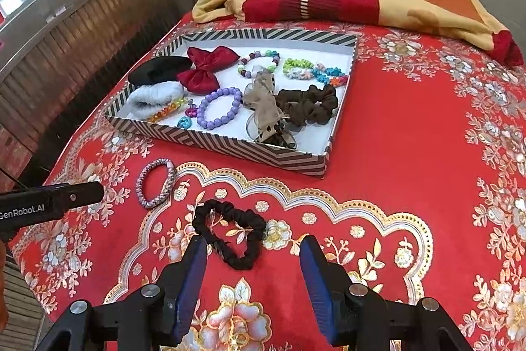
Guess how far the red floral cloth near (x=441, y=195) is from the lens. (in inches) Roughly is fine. About 7 in
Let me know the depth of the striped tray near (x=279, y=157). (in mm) About 228 mm
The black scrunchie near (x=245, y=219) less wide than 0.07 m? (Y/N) Y
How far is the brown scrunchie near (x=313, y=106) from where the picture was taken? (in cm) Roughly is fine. About 26 cm
